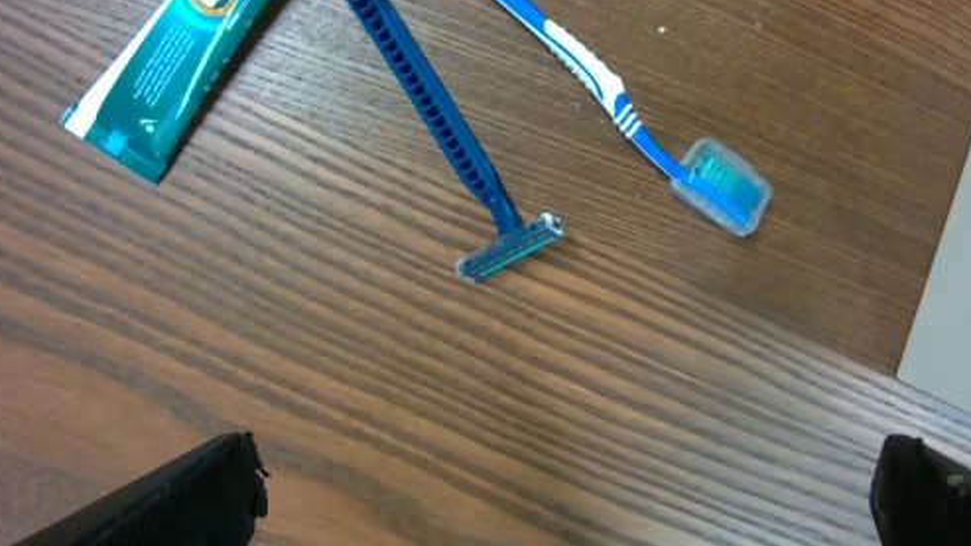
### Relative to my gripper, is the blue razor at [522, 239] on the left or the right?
left

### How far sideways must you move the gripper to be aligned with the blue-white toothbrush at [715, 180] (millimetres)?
55 mm right

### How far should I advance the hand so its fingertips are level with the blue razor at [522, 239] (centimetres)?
about 13.6 cm

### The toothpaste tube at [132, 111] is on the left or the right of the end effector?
left

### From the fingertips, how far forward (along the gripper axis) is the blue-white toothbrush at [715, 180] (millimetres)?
about 155 mm

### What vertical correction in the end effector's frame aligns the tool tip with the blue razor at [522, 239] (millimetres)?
29 mm down

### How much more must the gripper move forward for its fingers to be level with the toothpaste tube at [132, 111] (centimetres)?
about 14.1 cm

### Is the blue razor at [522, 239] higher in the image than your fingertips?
yes

